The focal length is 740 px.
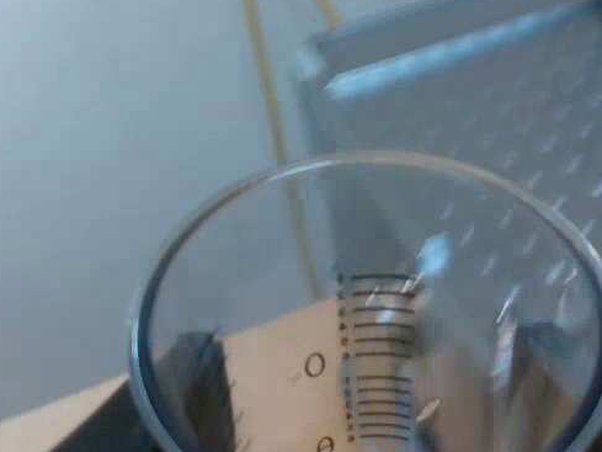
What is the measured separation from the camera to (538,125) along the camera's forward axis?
0.320 metres

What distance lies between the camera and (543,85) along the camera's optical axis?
344mm

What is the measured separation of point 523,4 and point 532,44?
37 mm

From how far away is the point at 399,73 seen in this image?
1.248 ft

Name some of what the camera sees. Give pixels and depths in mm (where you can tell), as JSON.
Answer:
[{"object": "cable", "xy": [257, 40]}, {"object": "clear measuring glass", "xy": [373, 323]}, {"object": "espresso machine", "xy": [584, 112], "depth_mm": 319}]

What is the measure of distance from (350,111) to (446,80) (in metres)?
0.052

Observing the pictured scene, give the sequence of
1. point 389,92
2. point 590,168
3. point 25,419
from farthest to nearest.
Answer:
point 25,419 > point 389,92 > point 590,168

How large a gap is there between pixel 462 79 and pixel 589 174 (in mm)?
103

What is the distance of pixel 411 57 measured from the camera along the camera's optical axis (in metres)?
0.383

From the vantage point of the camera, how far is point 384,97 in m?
0.368

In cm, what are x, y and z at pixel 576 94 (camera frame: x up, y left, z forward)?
(6.0, -12.5, 33.2)

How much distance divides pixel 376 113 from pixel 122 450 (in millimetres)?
290

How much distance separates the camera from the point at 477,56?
1.256ft

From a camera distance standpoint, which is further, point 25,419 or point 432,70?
point 25,419

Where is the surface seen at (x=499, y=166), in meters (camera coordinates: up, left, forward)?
(0.024, -0.081, 0.303)

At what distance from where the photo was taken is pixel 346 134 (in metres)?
0.345

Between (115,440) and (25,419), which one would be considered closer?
(115,440)

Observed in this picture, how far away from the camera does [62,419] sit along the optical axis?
686mm
